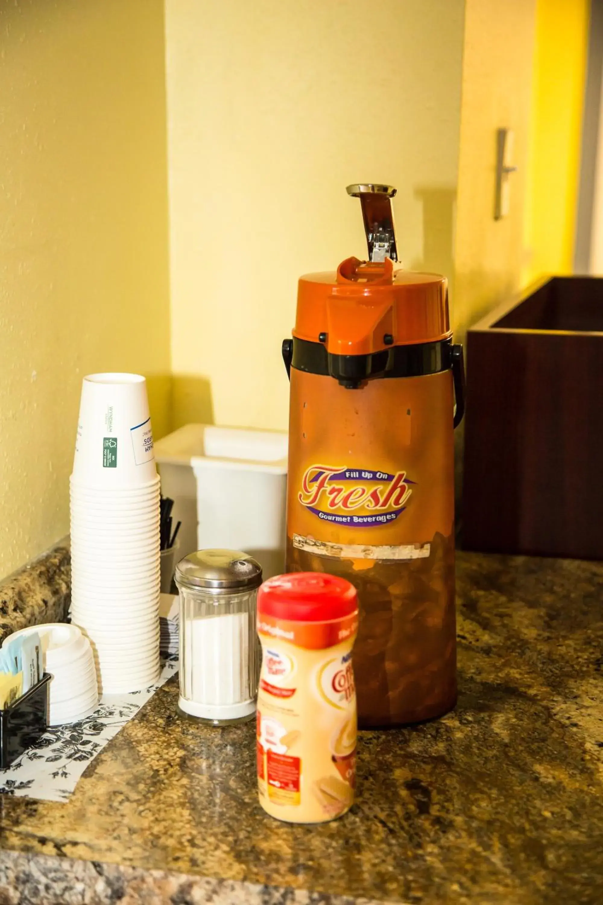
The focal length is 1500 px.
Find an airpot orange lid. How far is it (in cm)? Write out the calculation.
Location: (372, 292)
Edge pixels: (347, 354), (394, 189)
Span in the image = √((394 - 347)² + (354 - 189)²) = 172 px
Actual span ≈ 13.1 cm
Distance = focal length · actual span / span in the image = 1500 · 13.1 / 172 = 114.2 cm
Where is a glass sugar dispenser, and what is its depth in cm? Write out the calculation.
Location: (219, 636)
Edge pixels: (217, 549), (219, 725)
Span in the image = √((219 - 217)² + (725 - 549)²) = 176 px
Actual span ≈ 14.1 cm
Distance = focal length · actual span / span in the image = 1500 · 14.1 / 176 = 120.2 cm
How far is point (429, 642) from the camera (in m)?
1.194
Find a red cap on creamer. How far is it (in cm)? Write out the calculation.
Location: (307, 597)
Edge pixels: (258, 596), (357, 598)
Span in the image = √((357 - 258)² + (598 - 596)²) = 99 px
Actual span ≈ 7.1 cm
Distance = focal length · actual span / span in the image = 1500 · 7.1 / 99 = 107.6 cm
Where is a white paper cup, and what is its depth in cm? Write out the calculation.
Location: (114, 433)
Edge pixels: (114, 373), (115, 489)
Span in the image = √((115 - 114)² + (489 - 373)²) = 116 px
Actual span ≈ 9.4 cm
Distance = focal length · actual span / span in the image = 1500 · 9.4 / 116 = 121.6 cm
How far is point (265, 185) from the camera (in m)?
1.557
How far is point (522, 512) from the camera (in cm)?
159.9
